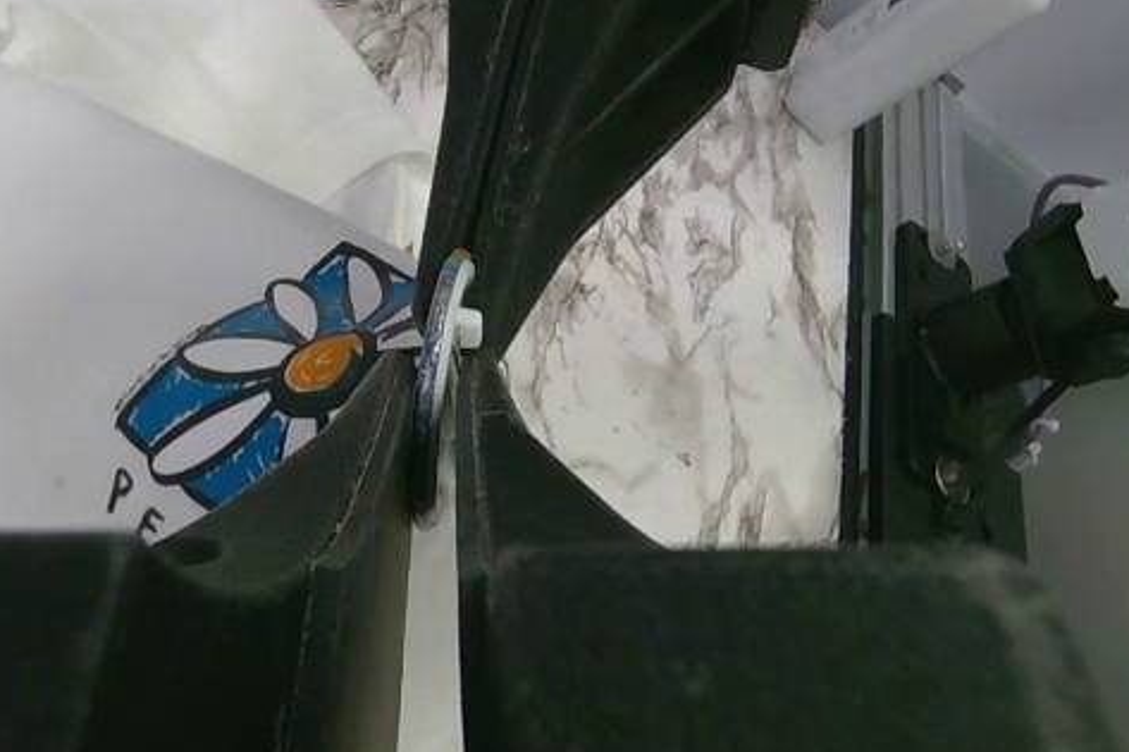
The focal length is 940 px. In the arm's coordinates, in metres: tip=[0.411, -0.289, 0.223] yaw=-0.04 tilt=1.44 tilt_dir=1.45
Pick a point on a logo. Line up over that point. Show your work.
Logo: at (249, 387)
Going straight down, the gripper lands at: (436, 375)
Gap right in the picture ≈ -0.015 m
Gap up in the picture ≈ 0.014 m
Picture right, in the arm's axes = (cos(yaw), sin(yaw)) = (cos(-0.04), sin(-0.04)) = (0.999, -0.040)
Picture up, in the arm's axes = (-sin(yaw), cos(yaw)) = (0.040, 0.999)
Move = gap right × picture right + gap up × picture up = -0.015 × (0.999, -0.040) + 0.014 × (0.040, 0.999) = (-0.014, 0.015) m
Goal = tip + move = (0.411, -0.289) + (-0.014, 0.015) = (0.397, -0.274) m
Length of the move = √((-0.014)² + 0.015²) = 0.021 m
Lined up before the move (within 0.02 m)? 0.021 ≥ 0.02, so no
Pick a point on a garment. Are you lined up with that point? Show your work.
Garment: at (10, 48)
Going straight down, the gripper lands at: (436, 375)
Gap right in the picture ≈ -0.084 m
Gap up in the picture ≈ 0.187 m
Picture right, in the arm's axes = (cos(yaw), sin(yaw)) = (cos(-0.04), sin(-0.04)) = (0.999, -0.040)
Picture up, in the arm's axes = (-sin(yaw), cos(yaw)) = (0.040, 0.999)
Move = gap right × picture right + gap up × picture up = -0.084 × (0.999, -0.040) + 0.187 × (0.040, 0.999) = (-0.076, 0.190) m
Goal = tip + move = (0.411, -0.289) + (-0.076, 0.190) = (0.335, -0.099) m
Length of the move = √((-0.076)² + 0.190²) = 0.205 m
Lined up (within 0.02 m)? 0.205 ≥ 0.02, so no
